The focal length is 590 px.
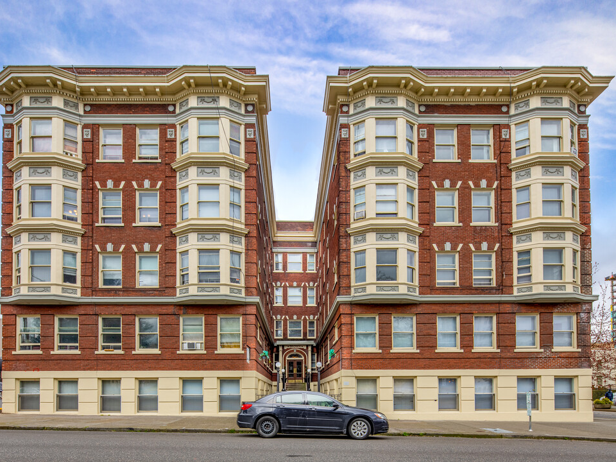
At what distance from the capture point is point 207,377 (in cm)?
2832

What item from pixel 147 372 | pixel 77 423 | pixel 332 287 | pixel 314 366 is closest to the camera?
pixel 77 423

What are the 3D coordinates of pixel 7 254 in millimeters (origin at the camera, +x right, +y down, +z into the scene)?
(-15009, 1169, 29227)

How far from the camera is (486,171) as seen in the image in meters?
30.2

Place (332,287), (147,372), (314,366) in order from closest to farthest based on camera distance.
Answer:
(147,372) → (332,287) → (314,366)

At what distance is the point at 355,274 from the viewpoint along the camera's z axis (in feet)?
95.9

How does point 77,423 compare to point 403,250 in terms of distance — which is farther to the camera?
point 403,250

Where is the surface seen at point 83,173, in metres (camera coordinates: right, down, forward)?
(-11.33, -2.90, 29.66)

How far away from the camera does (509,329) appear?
28995 mm

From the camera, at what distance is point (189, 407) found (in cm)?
2836

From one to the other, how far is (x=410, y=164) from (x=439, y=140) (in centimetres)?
257

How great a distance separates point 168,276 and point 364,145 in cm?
1177

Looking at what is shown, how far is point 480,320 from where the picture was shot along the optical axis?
2938cm

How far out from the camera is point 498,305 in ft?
95.9

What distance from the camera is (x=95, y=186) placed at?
29670 millimetres

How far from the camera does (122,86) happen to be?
29.4 meters

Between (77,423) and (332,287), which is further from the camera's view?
(332,287)

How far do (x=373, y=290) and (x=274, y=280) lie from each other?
37.0 metres

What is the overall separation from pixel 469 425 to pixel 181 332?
546 inches

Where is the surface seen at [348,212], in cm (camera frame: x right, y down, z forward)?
(205, -95, 2983)

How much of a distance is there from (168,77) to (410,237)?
14401 millimetres

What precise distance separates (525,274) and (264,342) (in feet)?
63.6
